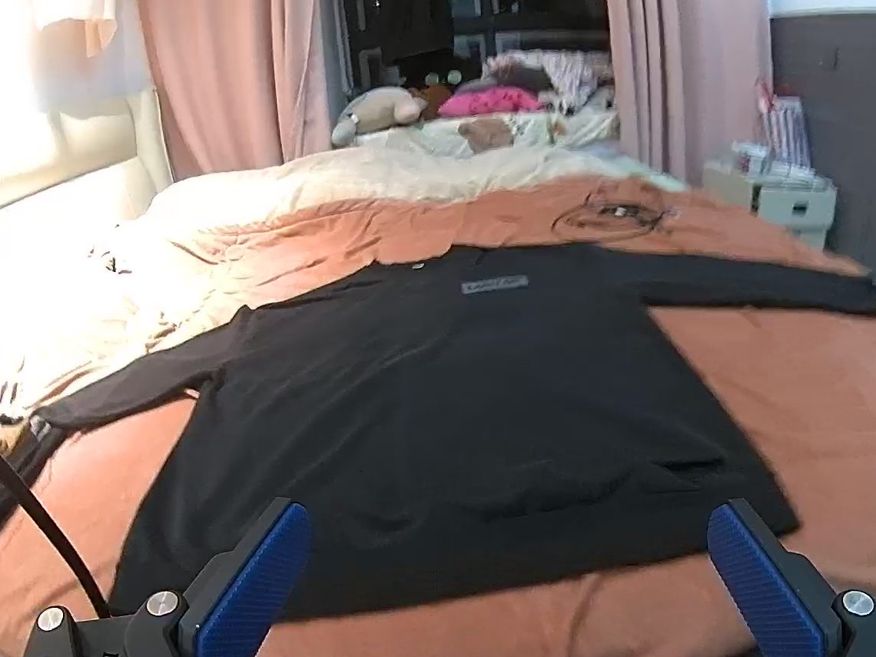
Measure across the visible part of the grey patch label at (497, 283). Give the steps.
True size ≈ 11.3 cm
Edges: (462, 289), (528, 279)
Size in the image = √((528 − 462)² + (289 − 279)²) = 67 px
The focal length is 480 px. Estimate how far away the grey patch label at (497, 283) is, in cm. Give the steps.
Distance from the camera = focal length × true size ÷ size in the image = 480 × 11.3 ÷ 67 = 81.0 cm
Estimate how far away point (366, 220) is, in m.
1.15
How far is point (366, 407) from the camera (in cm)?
52.8
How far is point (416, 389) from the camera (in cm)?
55.0
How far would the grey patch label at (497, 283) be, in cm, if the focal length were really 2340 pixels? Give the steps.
Distance from the camera = focal length × true size ÷ size in the image = 2340 × 11.3 ÷ 67 = 394.7 cm
